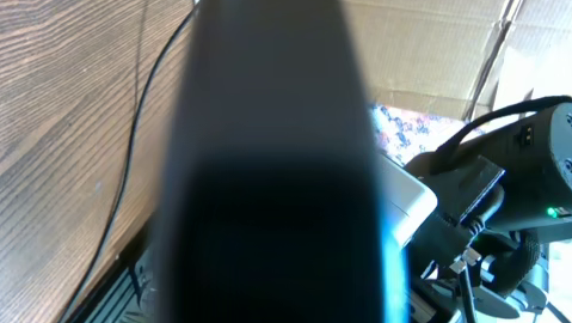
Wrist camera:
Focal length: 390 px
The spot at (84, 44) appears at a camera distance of 0.320 m.
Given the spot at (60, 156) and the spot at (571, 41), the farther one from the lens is the spot at (571, 41).
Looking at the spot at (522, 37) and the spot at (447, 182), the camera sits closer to the spot at (447, 182).
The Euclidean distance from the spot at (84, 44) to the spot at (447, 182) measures 0.300 m.
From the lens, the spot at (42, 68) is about 0.283 m away.
